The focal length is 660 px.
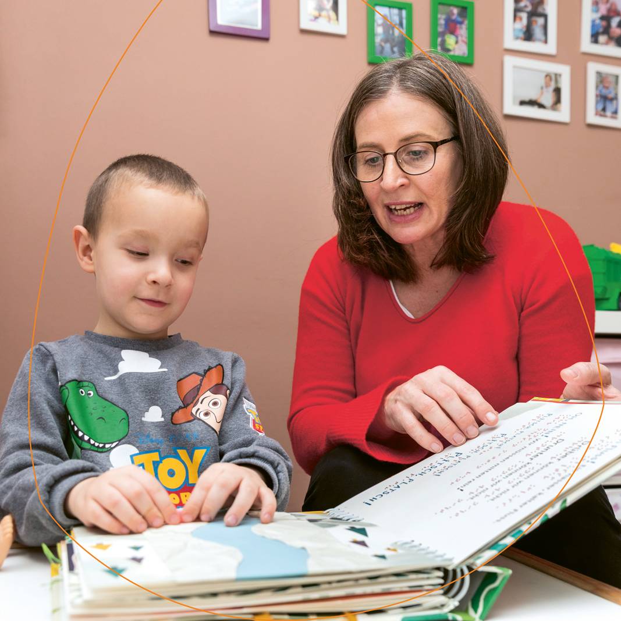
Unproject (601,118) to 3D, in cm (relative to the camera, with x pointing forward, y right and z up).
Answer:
(174, 76, 50)

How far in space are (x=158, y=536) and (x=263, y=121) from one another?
797mm

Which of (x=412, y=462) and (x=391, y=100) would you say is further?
(x=391, y=100)

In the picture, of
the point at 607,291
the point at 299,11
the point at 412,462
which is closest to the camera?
the point at 412,462

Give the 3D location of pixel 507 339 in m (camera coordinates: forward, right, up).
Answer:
(0.88, 0.26, -0.04)

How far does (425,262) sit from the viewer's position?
965mm

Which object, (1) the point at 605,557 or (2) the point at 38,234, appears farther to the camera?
(2) the point at 38,234

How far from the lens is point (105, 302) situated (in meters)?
0.72

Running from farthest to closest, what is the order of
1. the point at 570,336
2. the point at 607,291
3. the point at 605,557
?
the point at 607,291
the point at 570,336
the point at 605,557

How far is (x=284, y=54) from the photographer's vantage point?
1.06m

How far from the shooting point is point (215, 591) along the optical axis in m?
0.36

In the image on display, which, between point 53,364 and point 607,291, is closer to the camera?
point 53,364

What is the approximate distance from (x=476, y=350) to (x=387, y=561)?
534 mm

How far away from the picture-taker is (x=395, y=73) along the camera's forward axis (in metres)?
0.88

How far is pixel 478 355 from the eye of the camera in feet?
2.90

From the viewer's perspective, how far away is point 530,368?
0.86 m

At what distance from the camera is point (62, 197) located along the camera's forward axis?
1102 mm

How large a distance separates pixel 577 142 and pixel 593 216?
20 cm

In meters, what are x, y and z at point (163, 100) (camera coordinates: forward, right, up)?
(1.07, -0.24, 0.34)

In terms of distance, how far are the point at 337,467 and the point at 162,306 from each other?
0.26 m

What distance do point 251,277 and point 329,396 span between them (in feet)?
0.98

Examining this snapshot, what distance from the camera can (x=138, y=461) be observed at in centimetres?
63

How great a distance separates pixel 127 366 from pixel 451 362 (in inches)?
17.1
